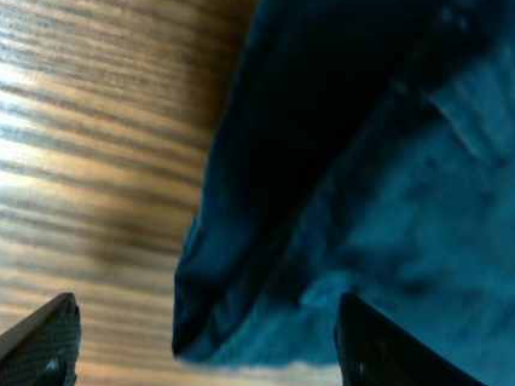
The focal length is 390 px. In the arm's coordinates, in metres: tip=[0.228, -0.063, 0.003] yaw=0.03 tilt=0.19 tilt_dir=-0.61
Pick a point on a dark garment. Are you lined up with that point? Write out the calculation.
Dark garment: pixel (329, 156)
Spot straight below the gripper: (199, 266)
Gap right in the image: about 0.032 m
Gap up in the image: about 0.033 m
Image right, in the arm's axes = (cos(yaw), sin(yaw)) = (cos(0.03), sin(0.03)) = (1.000, 0.030)
Image up, in the arm's axes = (-sin(yaw), cos(yaw)) = (-0.030, 1.000)
Move = gap right * image right + gap up * image up = 0.032 * (1.000, 0.030) + 0.033 * (-0.030, 1.000) = (0.031, 0.034) m
Goal = tip + move = (0.228, -0.063) + (0.031, 0.034) = (0.259, -0.029) m
Distance to move = sqrt(0.031^2 + 0.034^2) = 0.046 m
Lined up (within 0.02 m)? 0.046 >= 0.02, so no
